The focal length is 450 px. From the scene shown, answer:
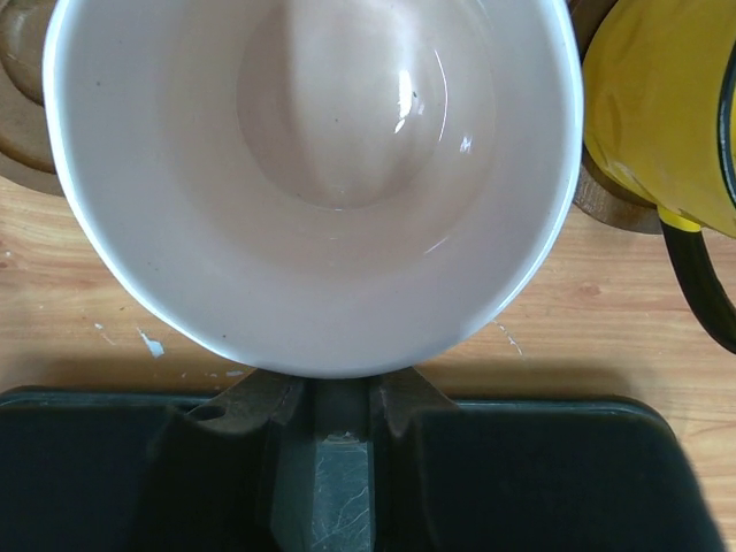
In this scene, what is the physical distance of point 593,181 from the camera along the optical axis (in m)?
0.18

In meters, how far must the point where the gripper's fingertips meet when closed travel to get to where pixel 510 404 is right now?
0.10

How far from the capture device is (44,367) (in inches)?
9.04

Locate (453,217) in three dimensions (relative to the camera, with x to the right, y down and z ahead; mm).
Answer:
(22, -14, 111)

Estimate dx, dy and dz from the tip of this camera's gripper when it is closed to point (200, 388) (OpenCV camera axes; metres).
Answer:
(-0.078, 0.040, 0.081)

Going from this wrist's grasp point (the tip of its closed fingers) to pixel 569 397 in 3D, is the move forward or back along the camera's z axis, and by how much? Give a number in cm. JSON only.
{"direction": "forward", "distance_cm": 5.7}

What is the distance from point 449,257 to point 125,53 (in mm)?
79

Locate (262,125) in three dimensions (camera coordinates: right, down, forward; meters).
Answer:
(-0.031, -0.045, 0.137)

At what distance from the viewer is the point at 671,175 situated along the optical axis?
0.378ft

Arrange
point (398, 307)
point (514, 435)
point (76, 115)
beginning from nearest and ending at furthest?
point (514, 435) < point (76, 115) < point (398, 307)

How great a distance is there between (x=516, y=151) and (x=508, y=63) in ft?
0.06

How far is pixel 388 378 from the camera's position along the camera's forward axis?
0.09 metres

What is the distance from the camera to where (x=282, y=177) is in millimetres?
141

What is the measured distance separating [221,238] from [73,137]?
0.127ft

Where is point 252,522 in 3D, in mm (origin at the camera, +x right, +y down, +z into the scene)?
(-12, 27, 48)

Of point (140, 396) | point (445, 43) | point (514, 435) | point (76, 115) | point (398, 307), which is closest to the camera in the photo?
point (514, 435)

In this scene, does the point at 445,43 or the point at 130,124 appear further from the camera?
the point at 445,43

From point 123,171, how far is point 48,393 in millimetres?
169

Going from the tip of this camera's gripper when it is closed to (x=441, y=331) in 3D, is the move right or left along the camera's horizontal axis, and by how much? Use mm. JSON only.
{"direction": "right", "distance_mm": 22}

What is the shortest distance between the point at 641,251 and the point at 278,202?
0.531ft

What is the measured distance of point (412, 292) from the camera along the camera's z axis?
10.4cm

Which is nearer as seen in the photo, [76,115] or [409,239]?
[76,115]

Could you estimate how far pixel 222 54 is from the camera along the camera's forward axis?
0.391ft

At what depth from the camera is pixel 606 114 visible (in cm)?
14.0

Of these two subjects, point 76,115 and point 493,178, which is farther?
point 493,178

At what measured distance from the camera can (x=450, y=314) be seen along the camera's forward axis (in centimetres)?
9.4

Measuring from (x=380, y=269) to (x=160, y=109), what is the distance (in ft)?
0.21
